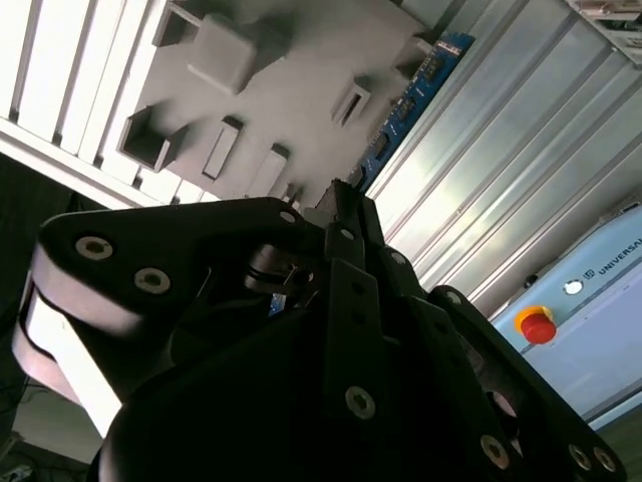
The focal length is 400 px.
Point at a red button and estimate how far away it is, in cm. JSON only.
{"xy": [537, 325], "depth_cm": 37.1}
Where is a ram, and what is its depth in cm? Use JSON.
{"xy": [411, 95], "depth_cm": 15.5}
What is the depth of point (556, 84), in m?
0.317
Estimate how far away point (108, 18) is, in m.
0.311
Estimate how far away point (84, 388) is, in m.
0.073
